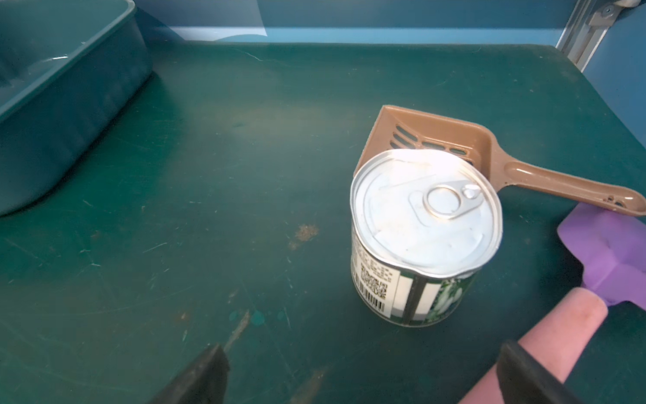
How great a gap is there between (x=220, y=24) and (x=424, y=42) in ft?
0.947

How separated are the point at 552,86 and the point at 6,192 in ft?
1.727

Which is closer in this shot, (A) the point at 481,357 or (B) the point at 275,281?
(A) the point at 481,357

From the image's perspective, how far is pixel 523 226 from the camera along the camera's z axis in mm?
206

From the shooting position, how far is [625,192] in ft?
0.589

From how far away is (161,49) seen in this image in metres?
0.418

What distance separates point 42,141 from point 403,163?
10.55 inches

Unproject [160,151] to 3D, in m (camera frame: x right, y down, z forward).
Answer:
(-0.147, -0.044, 0.284)

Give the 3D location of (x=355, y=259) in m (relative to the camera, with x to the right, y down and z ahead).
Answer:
(0.020, 0.031, 0.168)

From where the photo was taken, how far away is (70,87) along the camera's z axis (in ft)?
0.842

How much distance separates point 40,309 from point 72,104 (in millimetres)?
155

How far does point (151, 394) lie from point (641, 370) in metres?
0.267

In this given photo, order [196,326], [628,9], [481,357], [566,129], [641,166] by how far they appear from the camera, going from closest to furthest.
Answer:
[481,357] → [196,326] → [641,166] → [566,129] → [628,9]

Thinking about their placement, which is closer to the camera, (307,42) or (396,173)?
(396,173)

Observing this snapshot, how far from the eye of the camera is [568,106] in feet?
0.977

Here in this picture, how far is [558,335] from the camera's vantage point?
137 mm

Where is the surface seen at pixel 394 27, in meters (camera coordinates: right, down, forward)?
(0.103, -0.227, 0.398)

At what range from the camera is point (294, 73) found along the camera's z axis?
1.188 feet

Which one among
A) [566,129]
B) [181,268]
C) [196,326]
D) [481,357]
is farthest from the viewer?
[566,129]

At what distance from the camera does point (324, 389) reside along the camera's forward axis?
0.509 ft

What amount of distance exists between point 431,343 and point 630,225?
15.1 cm

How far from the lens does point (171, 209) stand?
0.787 feet

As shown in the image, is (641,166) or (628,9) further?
(628,9)
